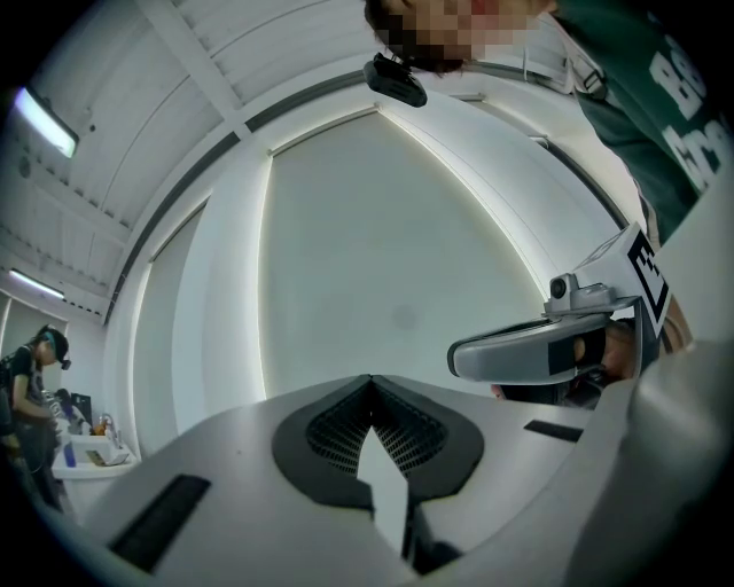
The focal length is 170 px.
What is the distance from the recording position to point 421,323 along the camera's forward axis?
1.178 feet

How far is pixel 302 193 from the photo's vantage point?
635mm

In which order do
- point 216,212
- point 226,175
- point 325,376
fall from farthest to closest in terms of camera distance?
point 226,175 > point 216,212 > point 325,376

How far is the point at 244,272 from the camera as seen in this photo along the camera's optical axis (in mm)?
490

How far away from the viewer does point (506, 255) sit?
361mm

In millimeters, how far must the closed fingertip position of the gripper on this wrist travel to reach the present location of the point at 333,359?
299

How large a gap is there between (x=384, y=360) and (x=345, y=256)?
0.943 ft

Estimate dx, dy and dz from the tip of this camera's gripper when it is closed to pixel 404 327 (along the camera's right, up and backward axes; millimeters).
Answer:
(72, -21, -256)

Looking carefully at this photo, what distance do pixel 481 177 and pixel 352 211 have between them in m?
0.407

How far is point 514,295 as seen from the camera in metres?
0.326

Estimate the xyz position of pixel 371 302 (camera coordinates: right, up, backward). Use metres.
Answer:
(0.009, -0.021, -0.404)

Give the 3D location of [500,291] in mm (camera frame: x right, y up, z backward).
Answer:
(304, 3, -337)

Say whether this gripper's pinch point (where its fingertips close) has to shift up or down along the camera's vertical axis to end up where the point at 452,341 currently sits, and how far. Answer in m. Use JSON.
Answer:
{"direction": "down", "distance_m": 0.046}

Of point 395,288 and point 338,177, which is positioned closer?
point 395,288

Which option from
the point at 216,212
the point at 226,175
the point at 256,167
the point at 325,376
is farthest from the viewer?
the point at 256,167

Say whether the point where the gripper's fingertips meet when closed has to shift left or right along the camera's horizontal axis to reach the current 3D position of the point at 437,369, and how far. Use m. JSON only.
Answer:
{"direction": "right", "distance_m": 0.134}

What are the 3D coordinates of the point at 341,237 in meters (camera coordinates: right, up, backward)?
(-0.077, 0.164, -0.494)

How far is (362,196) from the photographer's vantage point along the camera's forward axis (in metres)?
0.539

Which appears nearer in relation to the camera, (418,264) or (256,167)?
(418,264)

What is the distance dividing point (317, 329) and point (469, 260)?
0.410 metres

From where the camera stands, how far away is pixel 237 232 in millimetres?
512

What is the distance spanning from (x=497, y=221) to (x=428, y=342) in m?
0.386

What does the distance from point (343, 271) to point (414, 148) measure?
24.39 inches

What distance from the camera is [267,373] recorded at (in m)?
0.403

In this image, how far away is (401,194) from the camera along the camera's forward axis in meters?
0.503

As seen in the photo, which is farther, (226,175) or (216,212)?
(226,175)

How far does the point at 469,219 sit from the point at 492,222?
0.067 m
